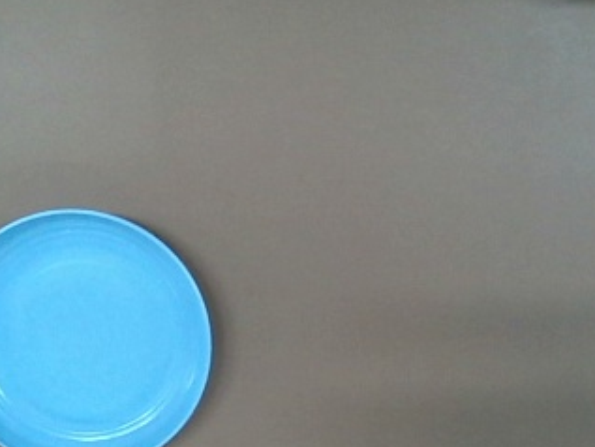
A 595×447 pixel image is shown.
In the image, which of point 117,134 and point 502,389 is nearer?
point 117,134

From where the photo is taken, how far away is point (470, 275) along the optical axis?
55.5cm

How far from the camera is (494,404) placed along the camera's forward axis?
1.857 ft

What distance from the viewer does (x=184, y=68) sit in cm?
52.6

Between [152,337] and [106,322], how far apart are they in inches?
1.46

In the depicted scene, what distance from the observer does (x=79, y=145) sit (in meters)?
0.525

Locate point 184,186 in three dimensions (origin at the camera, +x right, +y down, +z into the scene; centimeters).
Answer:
(-8.3, -2.7, 53.4)

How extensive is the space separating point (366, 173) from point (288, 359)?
151 mm

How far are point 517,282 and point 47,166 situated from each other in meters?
0.360

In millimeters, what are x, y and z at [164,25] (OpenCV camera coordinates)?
(-95, -140, 522)

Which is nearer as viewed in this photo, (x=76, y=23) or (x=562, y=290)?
(x=76, y=23)

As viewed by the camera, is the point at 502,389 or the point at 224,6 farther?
the point at 502,389

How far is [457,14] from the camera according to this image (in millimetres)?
537

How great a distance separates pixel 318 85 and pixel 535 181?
0.573 feet

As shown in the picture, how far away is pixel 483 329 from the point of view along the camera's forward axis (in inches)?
22.04

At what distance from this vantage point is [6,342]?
0.529m

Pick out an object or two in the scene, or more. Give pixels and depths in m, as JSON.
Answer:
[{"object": "blue plate", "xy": [77, 340], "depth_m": 0.534}]

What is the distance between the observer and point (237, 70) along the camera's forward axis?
1.736 feet
